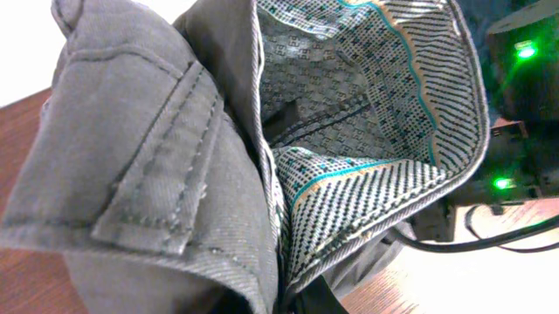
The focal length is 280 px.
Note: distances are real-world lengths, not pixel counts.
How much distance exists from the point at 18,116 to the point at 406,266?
0.433 meters

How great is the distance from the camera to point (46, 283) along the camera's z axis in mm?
253

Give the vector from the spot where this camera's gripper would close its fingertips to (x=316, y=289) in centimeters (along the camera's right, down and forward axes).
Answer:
(0.9, -0.4, -3.2)

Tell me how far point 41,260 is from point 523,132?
0.404m

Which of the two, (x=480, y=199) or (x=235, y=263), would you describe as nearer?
(x=235, y=263)

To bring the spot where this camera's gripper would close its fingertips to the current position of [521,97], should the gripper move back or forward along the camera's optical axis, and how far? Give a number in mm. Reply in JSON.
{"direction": "forward", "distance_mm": 79}

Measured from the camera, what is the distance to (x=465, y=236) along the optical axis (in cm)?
31.3

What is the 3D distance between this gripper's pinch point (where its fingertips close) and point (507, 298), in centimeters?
34.7

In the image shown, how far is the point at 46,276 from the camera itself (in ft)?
0.835

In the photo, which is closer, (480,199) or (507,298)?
(480,199)

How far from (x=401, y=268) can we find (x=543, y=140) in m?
0.180

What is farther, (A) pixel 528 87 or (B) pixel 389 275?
(B) pixel 389 275

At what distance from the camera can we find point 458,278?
0.305 meters

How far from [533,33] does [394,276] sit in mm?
241

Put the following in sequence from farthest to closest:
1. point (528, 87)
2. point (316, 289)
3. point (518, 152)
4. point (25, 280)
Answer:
point (25, 280) → point (518, 152) → point (528, 87) → point (316, 289)

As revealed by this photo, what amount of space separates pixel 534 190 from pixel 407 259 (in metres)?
0.147

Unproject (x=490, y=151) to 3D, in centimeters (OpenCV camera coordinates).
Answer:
(14.9, -0.4, 19.9)

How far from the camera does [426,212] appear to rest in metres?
0.222

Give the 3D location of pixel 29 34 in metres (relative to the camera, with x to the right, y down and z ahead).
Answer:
(-0.217, -0.106, 0.242)

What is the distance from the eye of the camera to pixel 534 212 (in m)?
0.339

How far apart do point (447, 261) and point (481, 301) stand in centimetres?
5.3

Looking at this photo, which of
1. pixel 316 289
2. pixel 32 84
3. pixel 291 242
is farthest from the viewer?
pixel 32 84

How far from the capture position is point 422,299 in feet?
0.964

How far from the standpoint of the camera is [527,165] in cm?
18.7

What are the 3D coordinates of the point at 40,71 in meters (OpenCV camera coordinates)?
(-0.238, -0.086, 0.279)

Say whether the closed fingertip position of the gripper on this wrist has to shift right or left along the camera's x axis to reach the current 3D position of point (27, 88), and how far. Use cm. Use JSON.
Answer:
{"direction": "left", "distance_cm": 25.7}

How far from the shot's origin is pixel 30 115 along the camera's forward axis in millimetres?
289
